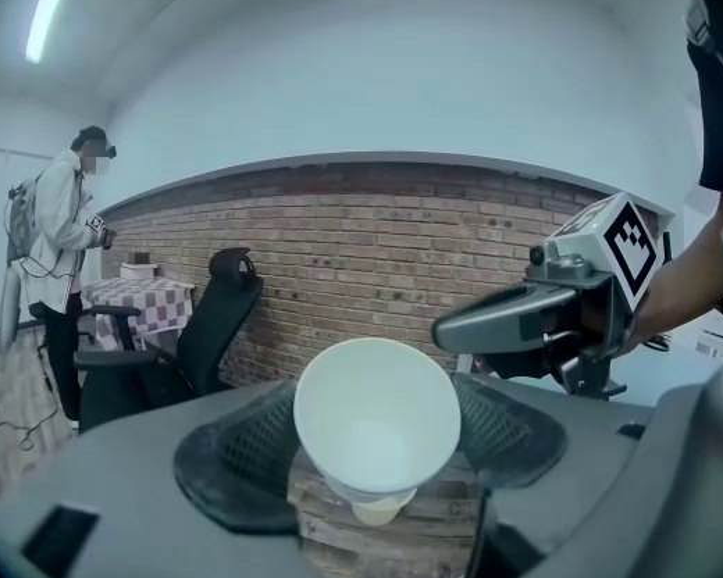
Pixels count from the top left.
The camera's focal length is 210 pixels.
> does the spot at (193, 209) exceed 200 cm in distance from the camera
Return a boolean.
false
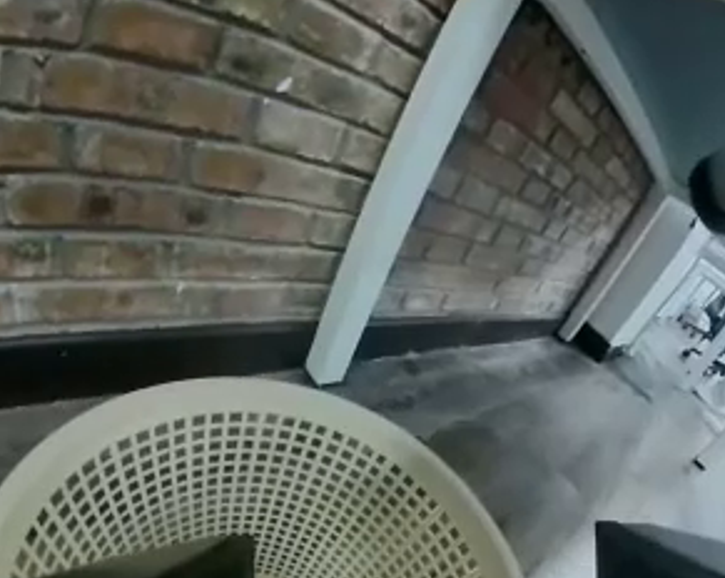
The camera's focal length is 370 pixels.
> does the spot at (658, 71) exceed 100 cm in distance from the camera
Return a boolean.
false
